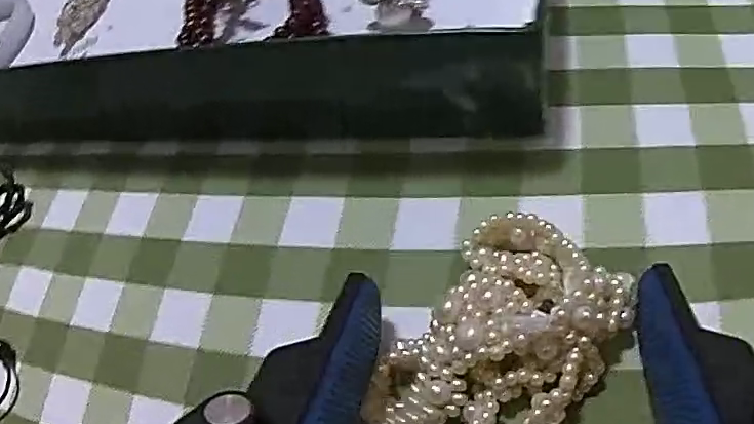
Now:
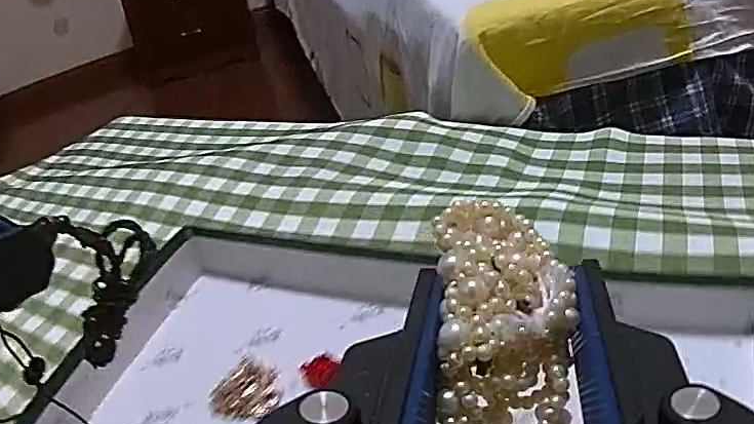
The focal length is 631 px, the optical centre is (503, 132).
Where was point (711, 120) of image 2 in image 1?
out of view
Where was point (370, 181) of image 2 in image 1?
out of view
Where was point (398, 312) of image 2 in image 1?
out of view
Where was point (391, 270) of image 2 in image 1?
out of view
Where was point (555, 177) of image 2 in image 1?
out of view
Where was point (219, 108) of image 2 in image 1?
out of view
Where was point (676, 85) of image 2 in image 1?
out of view
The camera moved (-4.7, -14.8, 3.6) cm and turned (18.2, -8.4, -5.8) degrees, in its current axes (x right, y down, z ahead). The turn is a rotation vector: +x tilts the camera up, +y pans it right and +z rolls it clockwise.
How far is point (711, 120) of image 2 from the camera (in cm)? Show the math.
Same point in image 1: out of view, so can't triangulate
Estimated depth ≈ 61.3 cm
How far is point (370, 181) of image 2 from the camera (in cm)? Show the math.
Same point in image 1: out of view, so can't triangulate
Estimated depth ≈ 44.0 cm
